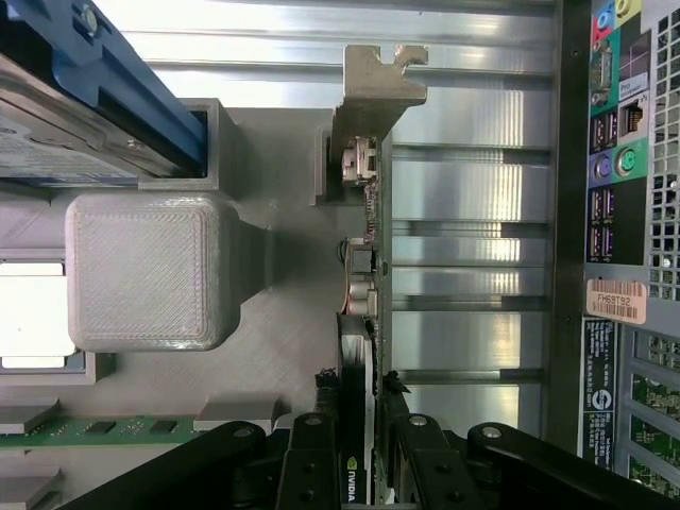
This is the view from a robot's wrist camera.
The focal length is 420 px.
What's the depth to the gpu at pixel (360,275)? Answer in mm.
I'd estimate 147 mm.
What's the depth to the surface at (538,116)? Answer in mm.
I'd estimate 222 mm.
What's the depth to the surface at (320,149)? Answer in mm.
I'd estimate 174 mm.
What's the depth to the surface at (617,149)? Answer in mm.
I'd estimate 186 mm.
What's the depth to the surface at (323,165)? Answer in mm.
I'd estimate 175 mm.
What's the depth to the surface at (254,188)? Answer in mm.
I'd estimate 211 mm.
